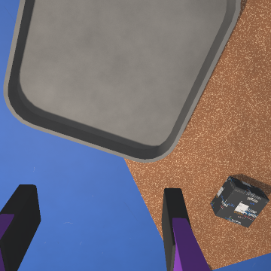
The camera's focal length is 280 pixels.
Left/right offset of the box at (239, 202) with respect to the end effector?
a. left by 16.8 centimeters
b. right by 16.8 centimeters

b. right by 16.8 centimeters

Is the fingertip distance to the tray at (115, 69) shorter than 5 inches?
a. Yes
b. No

b. No

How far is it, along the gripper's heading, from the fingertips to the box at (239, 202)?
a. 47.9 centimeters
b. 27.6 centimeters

b. 27.6 centimeters

